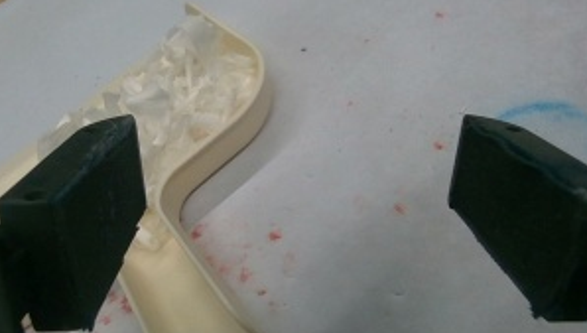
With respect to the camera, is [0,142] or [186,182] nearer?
[186,182]

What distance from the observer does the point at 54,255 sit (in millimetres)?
69

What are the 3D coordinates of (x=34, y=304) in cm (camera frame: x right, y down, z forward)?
(-4.5, 2.4, 7.2)

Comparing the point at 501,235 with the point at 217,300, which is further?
the point at 217,300

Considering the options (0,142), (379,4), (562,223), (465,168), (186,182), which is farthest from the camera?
(0,142)

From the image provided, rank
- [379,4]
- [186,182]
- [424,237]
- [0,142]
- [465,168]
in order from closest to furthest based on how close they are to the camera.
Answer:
[465,168] → [424,237] → [186,182] → [379,4] → [0,142]

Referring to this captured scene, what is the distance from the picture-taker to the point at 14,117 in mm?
248

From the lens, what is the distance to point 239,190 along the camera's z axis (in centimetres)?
17.4

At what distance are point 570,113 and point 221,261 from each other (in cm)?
13.6

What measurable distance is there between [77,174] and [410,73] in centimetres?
14.6

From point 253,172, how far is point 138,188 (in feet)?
0.257

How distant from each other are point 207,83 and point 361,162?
0.074 m

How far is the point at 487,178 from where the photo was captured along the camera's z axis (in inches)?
3.60

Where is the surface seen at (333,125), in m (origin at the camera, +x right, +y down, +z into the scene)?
(0.017, -0.017, 0.179)

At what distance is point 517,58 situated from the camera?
17.3 centimetres

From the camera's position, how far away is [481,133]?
0.093m

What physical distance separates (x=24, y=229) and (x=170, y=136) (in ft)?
0.342

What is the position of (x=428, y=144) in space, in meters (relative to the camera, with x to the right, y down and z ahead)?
(0.050, -0.008, 0.162)

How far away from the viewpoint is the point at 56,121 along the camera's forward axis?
23.5cm

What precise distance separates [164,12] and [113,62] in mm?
45

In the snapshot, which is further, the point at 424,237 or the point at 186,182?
the point at 186,182

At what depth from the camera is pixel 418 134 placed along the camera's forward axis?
16.6 cm

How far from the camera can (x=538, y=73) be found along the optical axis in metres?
0.166
